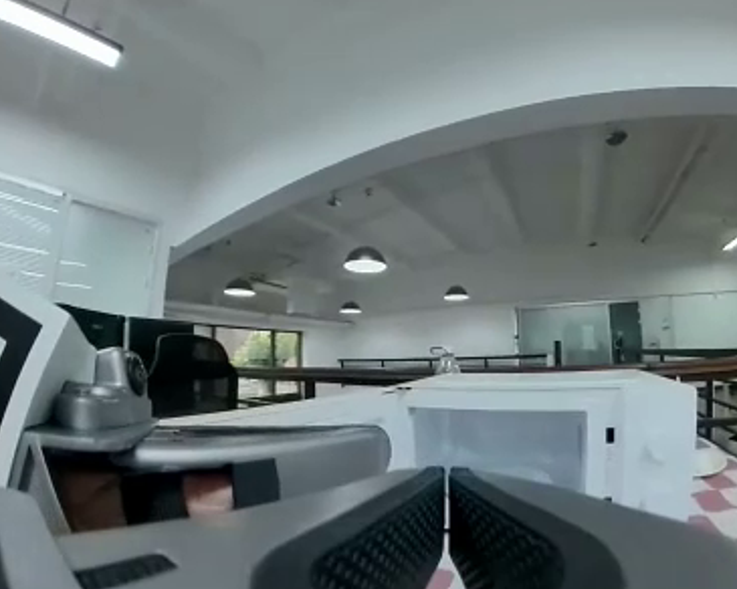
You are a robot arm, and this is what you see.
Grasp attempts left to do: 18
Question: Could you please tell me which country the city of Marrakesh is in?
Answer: Marrakesh is in Morocco.

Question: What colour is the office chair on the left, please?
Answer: The office chair is black.

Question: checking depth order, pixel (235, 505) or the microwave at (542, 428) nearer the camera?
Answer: pixel (235, 505)

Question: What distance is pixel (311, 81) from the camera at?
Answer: about 2.11 m

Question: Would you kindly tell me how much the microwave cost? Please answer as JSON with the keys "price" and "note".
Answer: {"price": null, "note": "The photo can't show what the microwave cost, so I can't tell."}

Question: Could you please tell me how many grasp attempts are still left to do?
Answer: 18 grasp attempts

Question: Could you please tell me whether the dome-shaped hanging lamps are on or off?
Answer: They are switched on.

